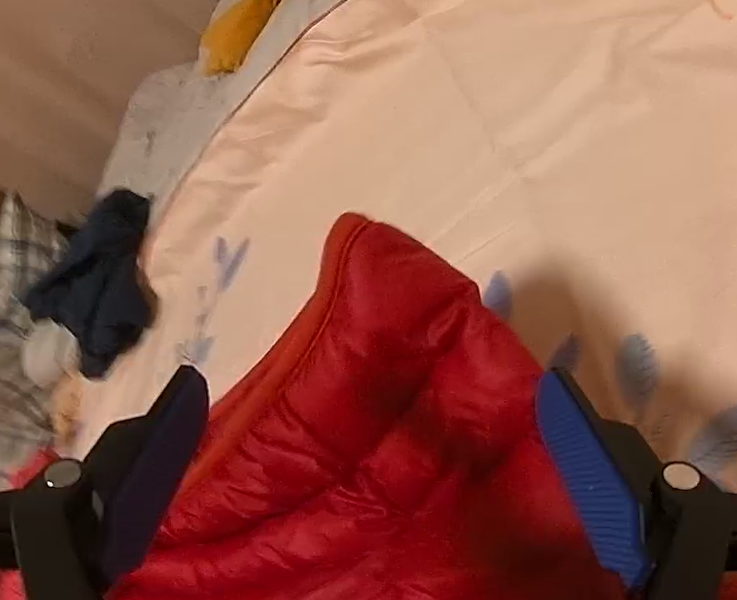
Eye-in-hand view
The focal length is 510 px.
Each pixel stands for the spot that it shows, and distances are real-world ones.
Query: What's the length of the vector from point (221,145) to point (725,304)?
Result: The distance is about 53.8 cm.
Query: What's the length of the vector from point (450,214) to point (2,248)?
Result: The distance is about 137.3 cm.
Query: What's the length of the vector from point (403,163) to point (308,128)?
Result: The distance is about 19.8 cm.
